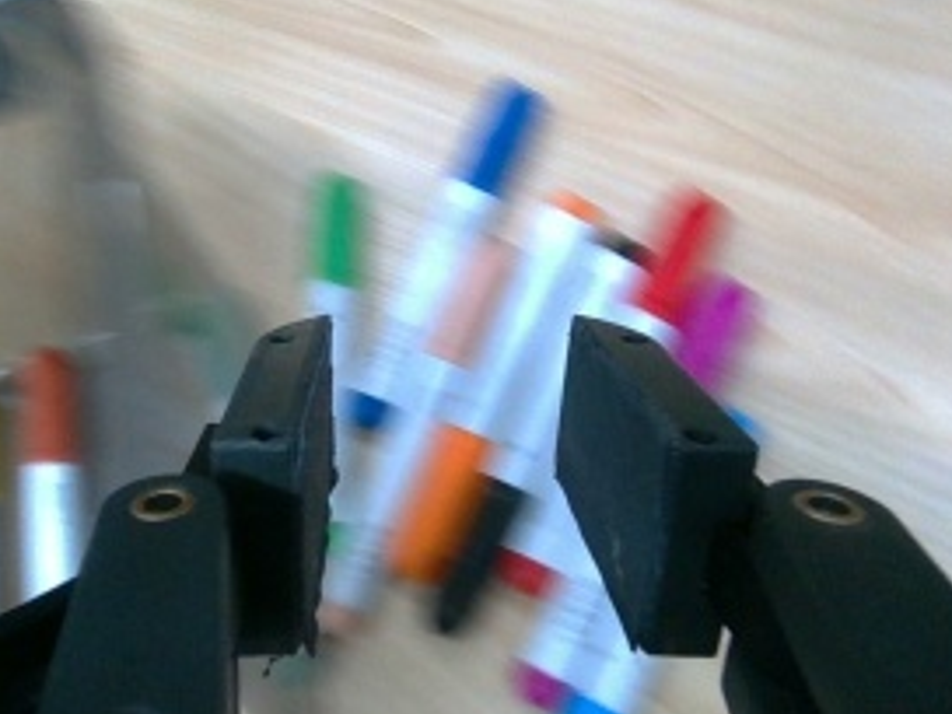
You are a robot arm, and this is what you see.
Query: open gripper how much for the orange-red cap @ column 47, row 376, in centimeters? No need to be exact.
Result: 2 cm
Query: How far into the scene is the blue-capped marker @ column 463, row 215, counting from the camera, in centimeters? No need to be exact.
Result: 26 cm
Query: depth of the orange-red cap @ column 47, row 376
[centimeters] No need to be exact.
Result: 29 cm
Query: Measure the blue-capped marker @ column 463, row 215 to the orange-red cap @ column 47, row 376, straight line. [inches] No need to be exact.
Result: 7 in
